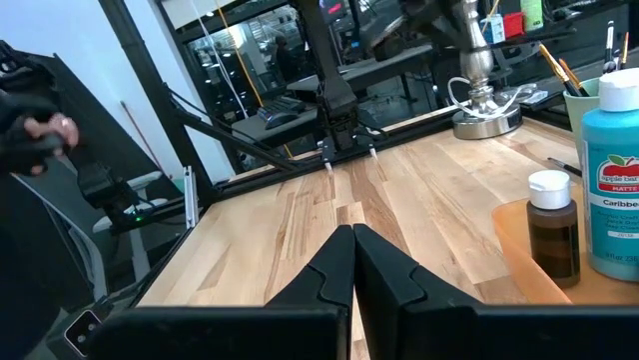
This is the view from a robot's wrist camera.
**The green cup at pixel (580, 105), left or right of the fingertips, and how much? Tell me briefly.**
About 0.275 metres right.

**Tell me whether the tall teal bottle at pixel (611, 123) is left or right of the end effector. Tell me briefly.**
Easy: right.

**How far would the fingers have to move in a straight line to touch the brown bottle at pixel (551, 206)? Tell me briefly.**
Estimated at 0.213 metres.

**In gripper-forward terms, how far away is the tall teal bottle at pixel (611, 123) from the tips? Tell me briefly.**
0.122 metres in the pointing direction.

**How far forward, along the gripper's axis, is the green cup at pixel (580, 105) from the tips of the jaws? Tell me briefly.**
0.273 metres or so.

